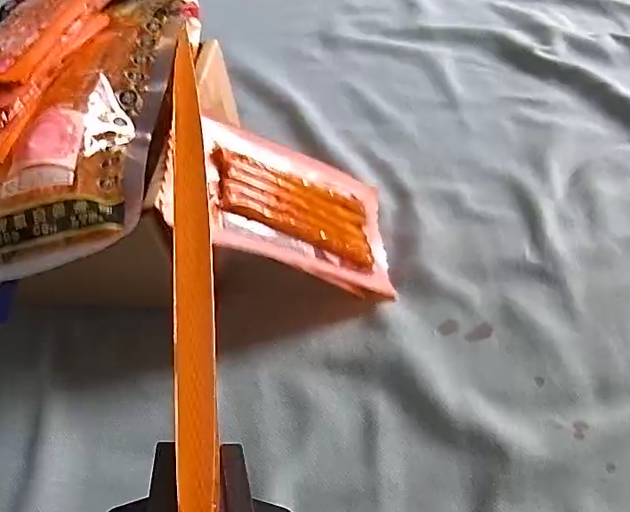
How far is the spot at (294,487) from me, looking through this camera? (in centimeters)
17.9 cm

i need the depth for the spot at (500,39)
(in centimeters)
32.8 cm

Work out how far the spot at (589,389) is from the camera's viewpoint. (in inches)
7.4 in

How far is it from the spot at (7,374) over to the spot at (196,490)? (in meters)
0.165 m

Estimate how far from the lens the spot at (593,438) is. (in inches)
6.9 in

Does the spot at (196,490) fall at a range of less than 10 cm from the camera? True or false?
True

